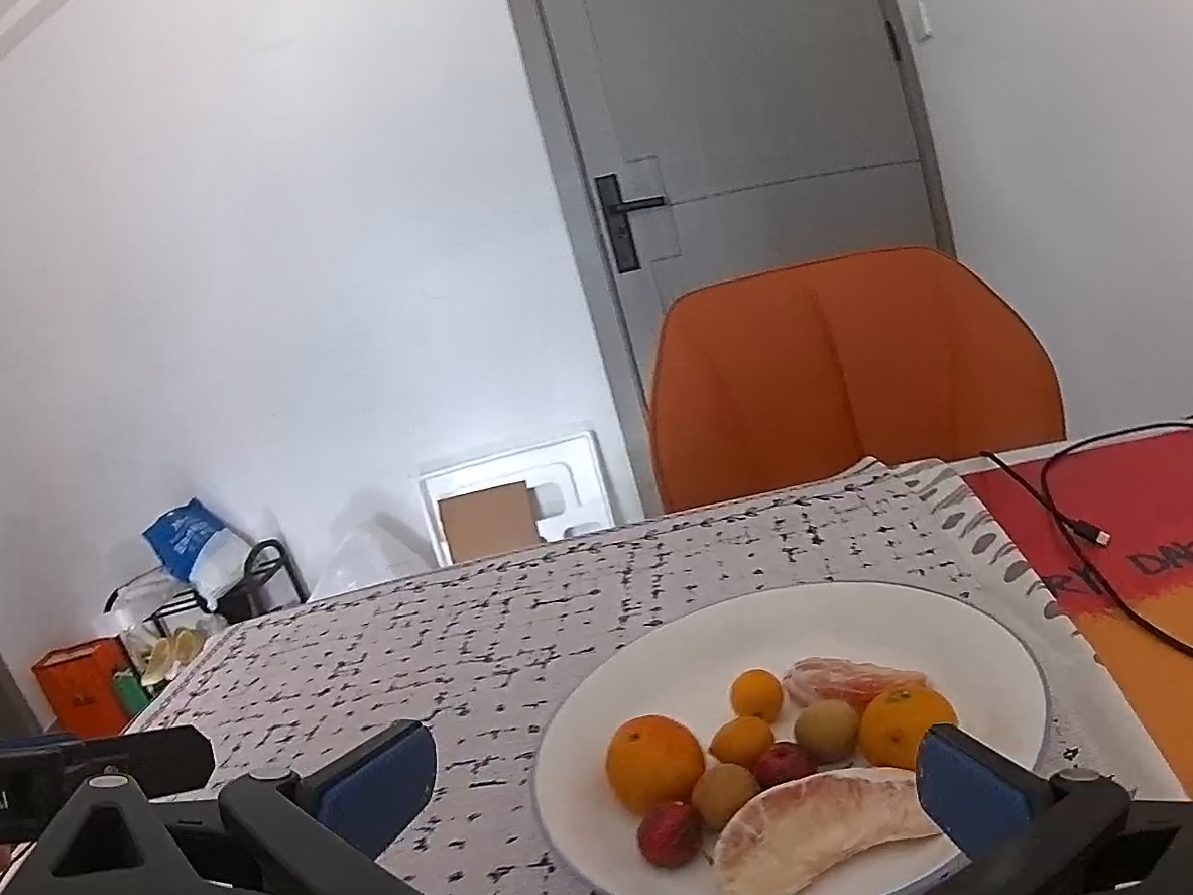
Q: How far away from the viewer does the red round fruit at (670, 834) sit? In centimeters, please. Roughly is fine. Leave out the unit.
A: 26
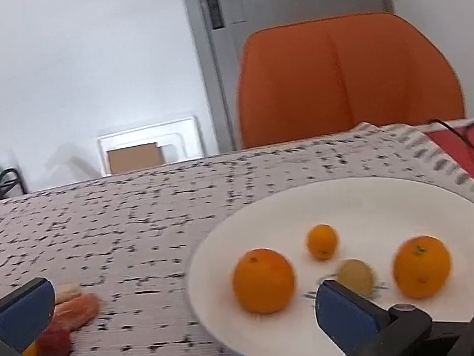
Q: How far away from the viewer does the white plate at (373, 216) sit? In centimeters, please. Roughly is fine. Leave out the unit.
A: 29
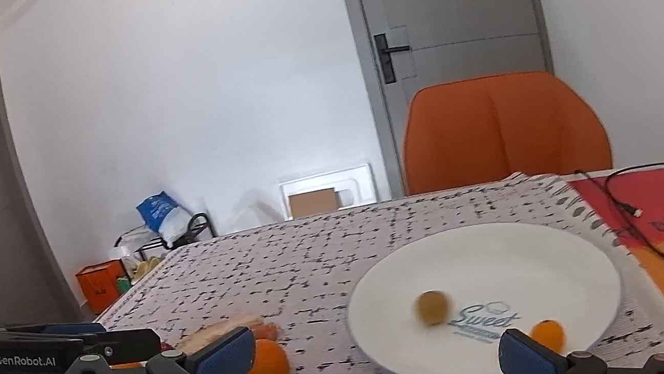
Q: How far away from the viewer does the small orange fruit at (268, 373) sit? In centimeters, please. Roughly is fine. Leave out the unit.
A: 26
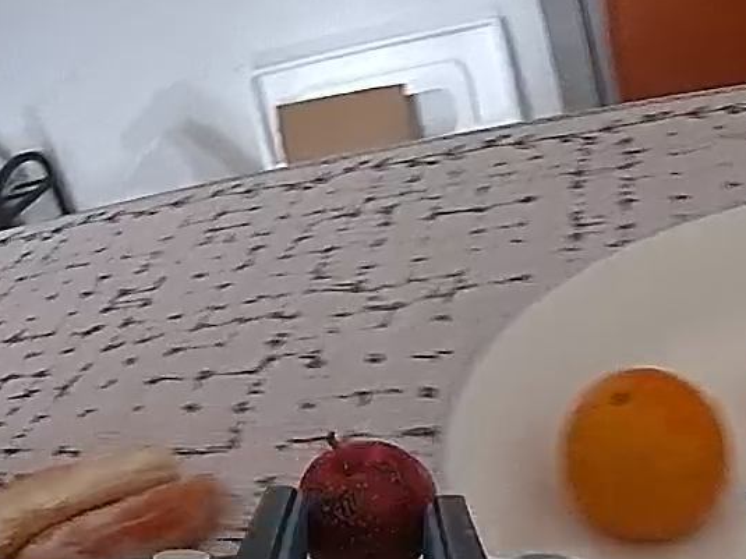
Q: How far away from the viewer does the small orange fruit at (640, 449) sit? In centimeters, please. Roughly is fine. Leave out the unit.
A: 23
